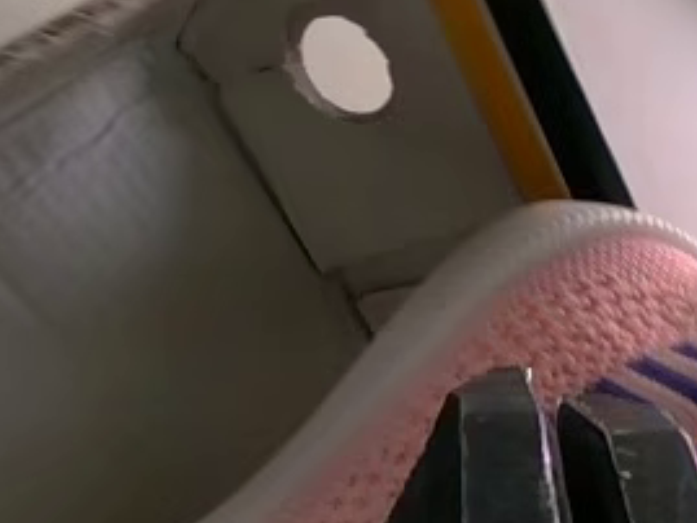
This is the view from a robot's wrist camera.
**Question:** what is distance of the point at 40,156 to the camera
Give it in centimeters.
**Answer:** 19.4 cm

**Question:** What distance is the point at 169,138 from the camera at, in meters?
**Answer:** 0.207 m

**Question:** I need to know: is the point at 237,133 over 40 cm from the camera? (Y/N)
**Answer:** N

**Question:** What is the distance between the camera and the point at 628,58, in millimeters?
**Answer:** 365 mm

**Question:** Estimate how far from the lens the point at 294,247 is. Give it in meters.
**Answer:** 0.214 m

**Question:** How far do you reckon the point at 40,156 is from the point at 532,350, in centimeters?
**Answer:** 10.6 cm

